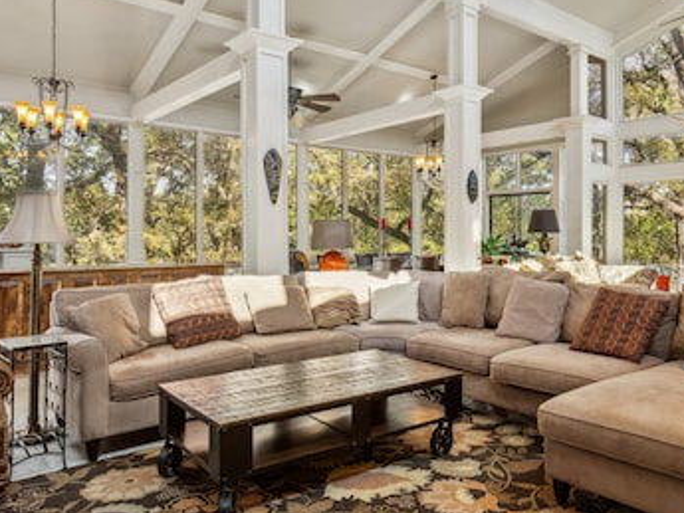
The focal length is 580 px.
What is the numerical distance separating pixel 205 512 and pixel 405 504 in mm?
874

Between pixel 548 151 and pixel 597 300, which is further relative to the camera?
pixel 548 151

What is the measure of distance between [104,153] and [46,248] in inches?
51.1

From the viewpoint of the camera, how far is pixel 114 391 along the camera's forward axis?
3.46m

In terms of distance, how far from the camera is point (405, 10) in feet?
22.2

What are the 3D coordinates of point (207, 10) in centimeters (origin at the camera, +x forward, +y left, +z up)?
(612, 135, 254)

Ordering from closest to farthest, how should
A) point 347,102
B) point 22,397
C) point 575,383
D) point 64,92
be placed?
point 575,383 → point 22,397 → point 64,92 → point 347,102

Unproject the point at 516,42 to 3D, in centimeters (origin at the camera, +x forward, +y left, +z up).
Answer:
(800, -253, 310)

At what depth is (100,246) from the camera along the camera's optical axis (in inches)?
292

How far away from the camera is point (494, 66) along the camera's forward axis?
857 centimetres

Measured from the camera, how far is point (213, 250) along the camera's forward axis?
27.3 ft

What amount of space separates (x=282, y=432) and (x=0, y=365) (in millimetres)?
1335

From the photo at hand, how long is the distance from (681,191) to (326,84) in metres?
5.24

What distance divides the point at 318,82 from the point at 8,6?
3.68 m

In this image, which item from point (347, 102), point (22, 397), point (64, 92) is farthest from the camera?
point (347, 102)

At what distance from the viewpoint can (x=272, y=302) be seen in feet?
14.9

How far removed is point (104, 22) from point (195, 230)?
9.33ft

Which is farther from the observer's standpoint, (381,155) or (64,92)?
(381,155)

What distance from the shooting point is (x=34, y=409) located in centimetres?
376

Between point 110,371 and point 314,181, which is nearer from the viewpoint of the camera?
point 110,371

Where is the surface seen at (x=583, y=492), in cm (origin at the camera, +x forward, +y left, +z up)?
(264, -113, -109)

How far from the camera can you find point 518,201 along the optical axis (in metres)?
10.1

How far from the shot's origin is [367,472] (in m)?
3.04
